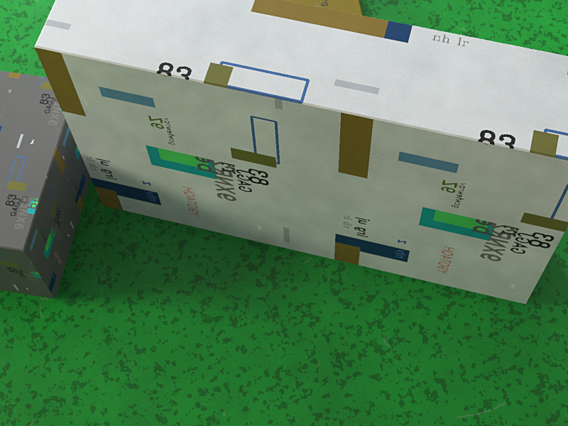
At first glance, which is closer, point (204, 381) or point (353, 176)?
point (353, 176)

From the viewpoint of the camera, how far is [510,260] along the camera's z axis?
589mm

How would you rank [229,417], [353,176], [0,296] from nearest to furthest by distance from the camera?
[353,176] < [229,417] < [0,296]

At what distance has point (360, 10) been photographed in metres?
0.715

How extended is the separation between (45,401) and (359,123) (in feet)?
0.915

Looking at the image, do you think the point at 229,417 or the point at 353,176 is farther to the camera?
the point at 229,417

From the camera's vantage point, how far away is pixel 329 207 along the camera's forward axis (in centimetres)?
59.0

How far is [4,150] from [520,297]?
0.338 m

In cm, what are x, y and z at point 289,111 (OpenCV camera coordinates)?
(0.3, -5.2, 50.3)

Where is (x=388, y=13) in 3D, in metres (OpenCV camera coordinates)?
(0.079, -0.151, 0.745)

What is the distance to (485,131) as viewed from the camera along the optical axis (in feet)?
1.584

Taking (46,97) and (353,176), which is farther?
(46,97)

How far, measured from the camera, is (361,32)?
1.676 ft

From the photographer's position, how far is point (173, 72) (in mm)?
503

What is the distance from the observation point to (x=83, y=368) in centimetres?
63.0

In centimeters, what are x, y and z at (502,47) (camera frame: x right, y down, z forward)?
(11.2, -8.4, 50.4)

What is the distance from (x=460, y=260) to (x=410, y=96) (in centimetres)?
15.1

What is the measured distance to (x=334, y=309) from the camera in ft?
2.108

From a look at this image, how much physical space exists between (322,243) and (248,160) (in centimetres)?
10.2

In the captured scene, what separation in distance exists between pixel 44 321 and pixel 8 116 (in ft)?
0.443

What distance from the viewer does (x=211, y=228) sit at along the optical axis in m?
0.665

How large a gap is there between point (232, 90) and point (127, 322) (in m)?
0.210

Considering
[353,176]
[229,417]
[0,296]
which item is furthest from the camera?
[0,296]
